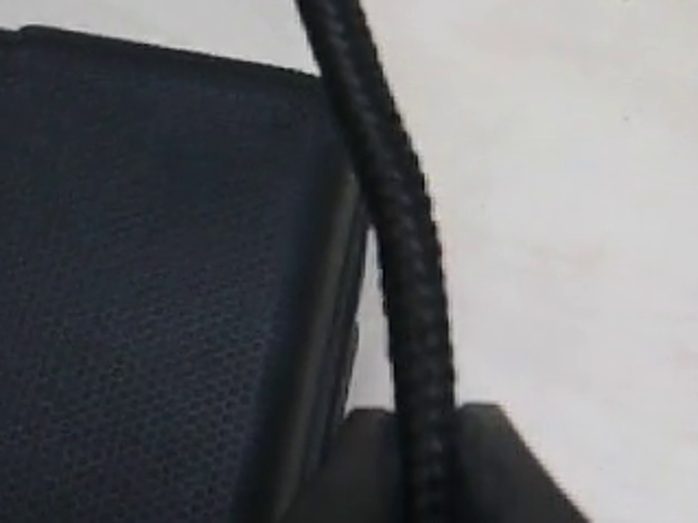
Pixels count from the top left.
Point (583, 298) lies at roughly 24 centimeters from the camera.
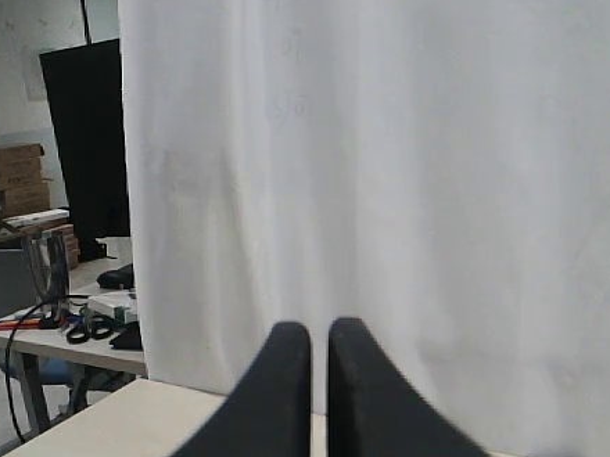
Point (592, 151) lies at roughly 67 centimeters from the camera.
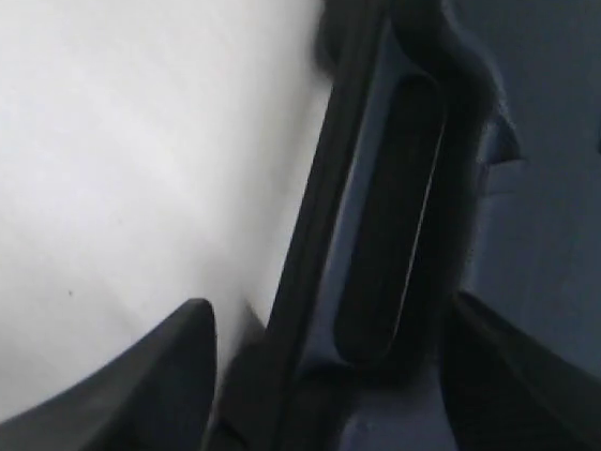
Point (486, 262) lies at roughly 18 centimeters from the camera.
